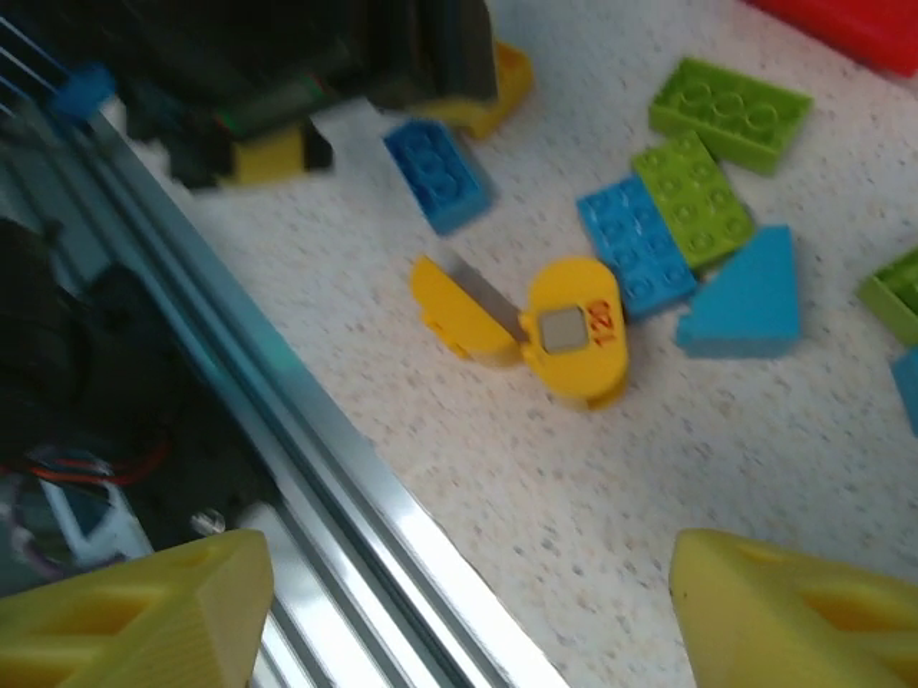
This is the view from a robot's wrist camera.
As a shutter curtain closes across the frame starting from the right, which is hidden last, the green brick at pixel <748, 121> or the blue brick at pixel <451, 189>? The blue brick
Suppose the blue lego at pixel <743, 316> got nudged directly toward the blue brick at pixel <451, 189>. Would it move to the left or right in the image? Left
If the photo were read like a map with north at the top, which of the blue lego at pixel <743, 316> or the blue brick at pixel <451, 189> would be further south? The blue lego
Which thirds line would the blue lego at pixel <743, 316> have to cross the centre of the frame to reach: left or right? Left
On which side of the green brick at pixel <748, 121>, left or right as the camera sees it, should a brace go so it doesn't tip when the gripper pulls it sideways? Left
